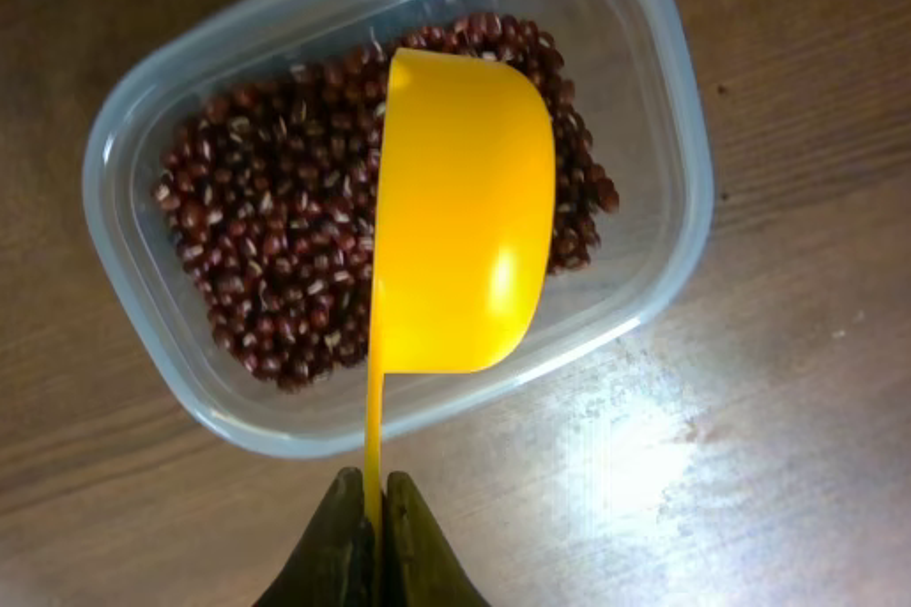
### Tell me whether the yellow scoop @ (466, 181) sits left of the fingers. Return a boolean.
False

### How far is the yellow scoop @ (466, 181) displaced vertically from the end effector's aim, in the end effector frame, in inches? Reply in plain English.
That's 1.8 in up, gripper frame.

### In gripper-forward terms, how far away is the yellow scoop @ (466, 181) from the tips, in inches? Reply in plain English.
Approx. 1.1 in.

